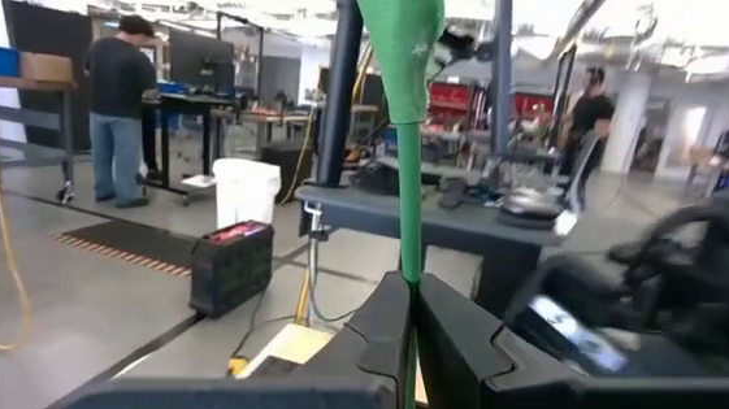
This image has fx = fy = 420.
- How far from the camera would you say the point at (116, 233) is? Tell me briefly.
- Estimated at 3.02 m.
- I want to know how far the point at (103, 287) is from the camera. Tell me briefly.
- That's 2.27 m.
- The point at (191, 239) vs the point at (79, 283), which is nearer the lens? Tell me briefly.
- The point at (79, 283) is closest.
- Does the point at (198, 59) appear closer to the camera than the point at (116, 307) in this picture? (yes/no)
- No
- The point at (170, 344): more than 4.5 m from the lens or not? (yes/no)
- No
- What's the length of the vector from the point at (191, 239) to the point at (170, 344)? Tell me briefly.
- Just about 1.31 m.
